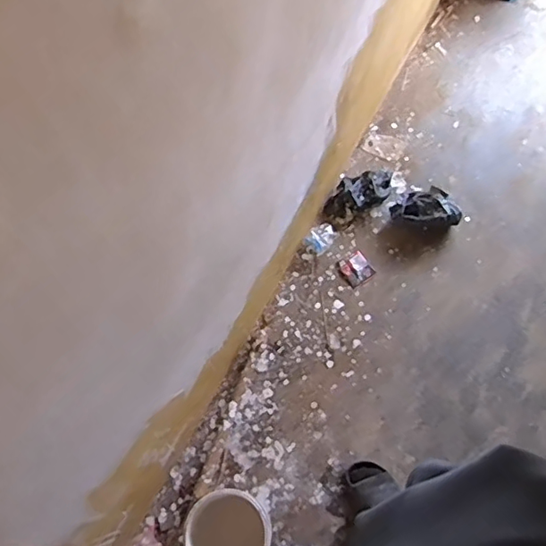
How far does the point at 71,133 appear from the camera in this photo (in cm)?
50.3

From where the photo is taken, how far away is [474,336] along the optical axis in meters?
1.464

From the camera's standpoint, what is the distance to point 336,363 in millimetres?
1463

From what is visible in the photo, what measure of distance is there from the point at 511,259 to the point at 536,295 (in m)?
0.119

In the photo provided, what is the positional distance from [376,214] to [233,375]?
24.59 inches

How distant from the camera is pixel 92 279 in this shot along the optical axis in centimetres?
65.5

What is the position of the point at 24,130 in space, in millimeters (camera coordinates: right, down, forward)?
(-199, -115, 446)

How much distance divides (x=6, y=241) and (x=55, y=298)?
12.5 cm

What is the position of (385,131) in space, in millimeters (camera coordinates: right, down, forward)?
(357, -447, 1745)

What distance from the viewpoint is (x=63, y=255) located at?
58.4 centimetres

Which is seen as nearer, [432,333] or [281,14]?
[281,14]

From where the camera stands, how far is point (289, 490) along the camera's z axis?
1.352 m

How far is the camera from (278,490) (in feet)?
4.439

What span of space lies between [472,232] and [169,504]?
42.52 inches

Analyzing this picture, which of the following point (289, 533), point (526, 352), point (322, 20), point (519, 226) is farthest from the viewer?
point (519, 226)

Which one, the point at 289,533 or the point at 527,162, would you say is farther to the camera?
the point at 527,162

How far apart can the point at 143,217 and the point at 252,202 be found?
13.40 inches

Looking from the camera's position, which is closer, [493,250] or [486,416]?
[486,416]

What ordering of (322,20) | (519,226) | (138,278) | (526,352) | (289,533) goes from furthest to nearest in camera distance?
(519,226), (526,352), (289,533), (322,20), (138,278)

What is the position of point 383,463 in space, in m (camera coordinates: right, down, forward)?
(0.269, 0.460, 1.368)

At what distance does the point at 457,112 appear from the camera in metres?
1.747

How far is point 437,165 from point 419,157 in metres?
0.060

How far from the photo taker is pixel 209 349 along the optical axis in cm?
120.0
